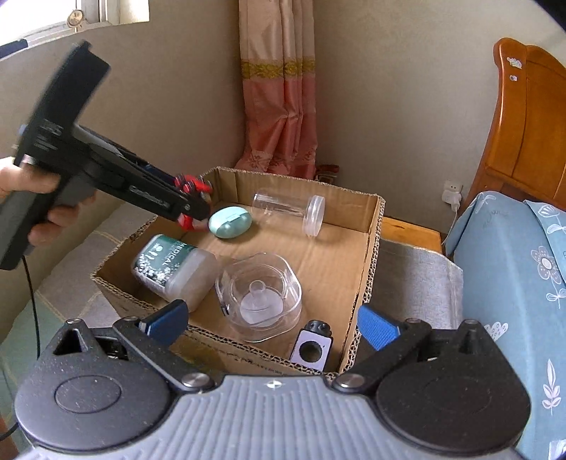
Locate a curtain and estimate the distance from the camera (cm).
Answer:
[279, 106], 75.0 cm

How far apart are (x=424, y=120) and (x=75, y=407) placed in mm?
1150

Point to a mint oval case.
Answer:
[230, 221]

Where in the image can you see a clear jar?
(290, 211)

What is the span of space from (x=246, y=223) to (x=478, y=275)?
0.708 meters

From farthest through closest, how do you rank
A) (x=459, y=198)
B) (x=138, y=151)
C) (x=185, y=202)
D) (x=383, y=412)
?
1. (x=459, y=198)
2. (x=138, y=151)
3. (x=185, y=202)
4. (x=383, y=412)

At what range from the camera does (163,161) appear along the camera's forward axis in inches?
23.34

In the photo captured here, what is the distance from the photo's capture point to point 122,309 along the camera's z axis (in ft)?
0.762

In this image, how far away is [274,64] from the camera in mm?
639

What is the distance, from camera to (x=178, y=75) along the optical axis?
52.8cm

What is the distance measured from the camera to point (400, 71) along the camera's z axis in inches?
29.81

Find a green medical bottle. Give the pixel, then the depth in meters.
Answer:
(173, 269), 0.250 meters

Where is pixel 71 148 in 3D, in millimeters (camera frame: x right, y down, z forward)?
(-120, -56, 115)

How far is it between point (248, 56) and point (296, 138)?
319mm

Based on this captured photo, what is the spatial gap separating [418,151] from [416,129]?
0.323 ft

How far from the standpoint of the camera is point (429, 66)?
68.9cm

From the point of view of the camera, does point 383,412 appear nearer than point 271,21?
Yes

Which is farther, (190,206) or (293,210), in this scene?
(293,210)

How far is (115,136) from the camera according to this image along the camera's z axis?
434mm

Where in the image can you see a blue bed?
(513, 265)

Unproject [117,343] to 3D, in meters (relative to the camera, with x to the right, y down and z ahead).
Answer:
(-0.054, 0.035, 0.074)

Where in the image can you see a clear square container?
(260, 297)

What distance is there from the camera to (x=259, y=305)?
8.80 inches
